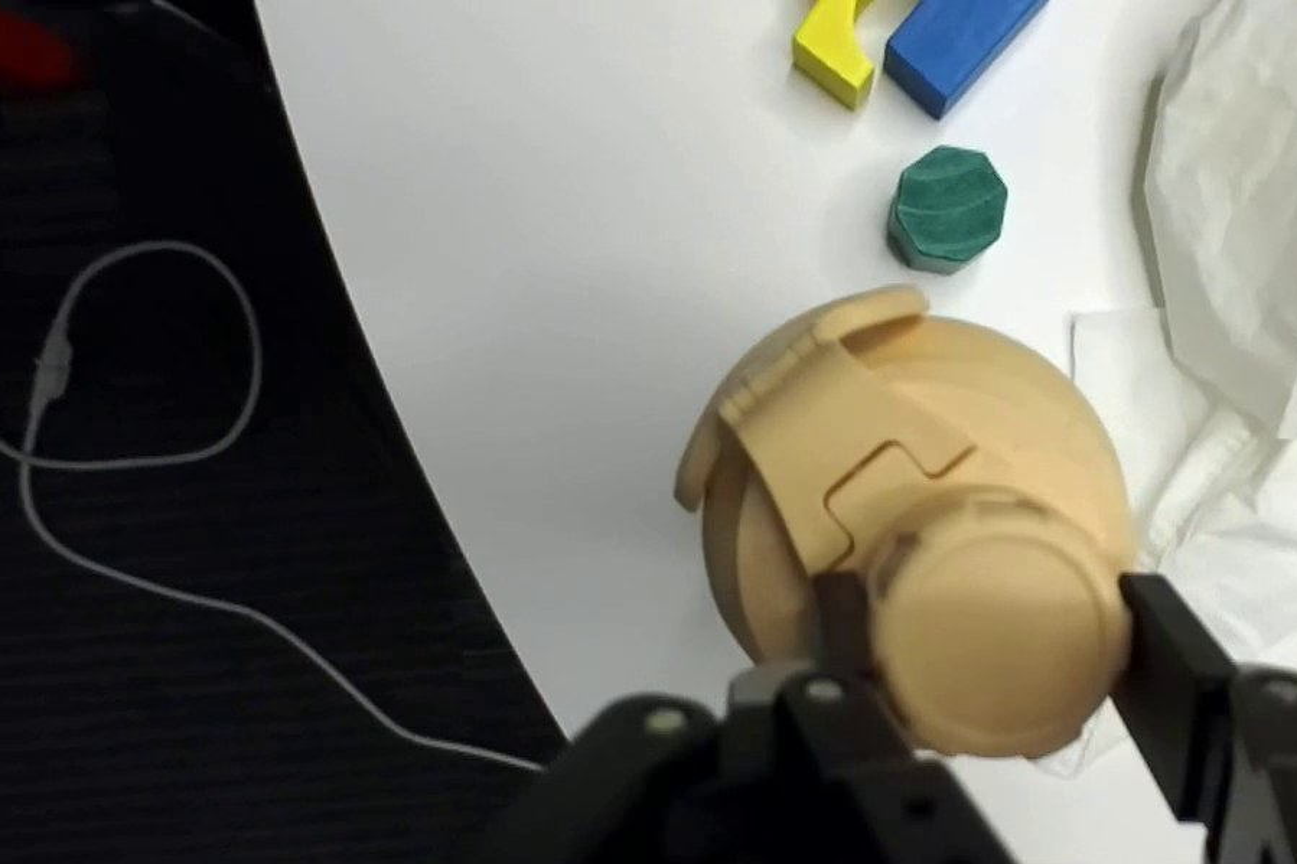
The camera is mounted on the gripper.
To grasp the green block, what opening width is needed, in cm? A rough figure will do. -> 4 cm.
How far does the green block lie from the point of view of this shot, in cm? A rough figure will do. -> 38 cm.
